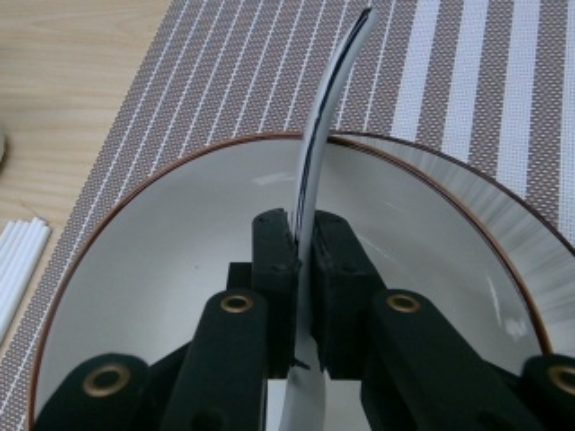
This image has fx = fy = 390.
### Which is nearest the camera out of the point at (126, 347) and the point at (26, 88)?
Pretty sure it's the point at (126, 347).

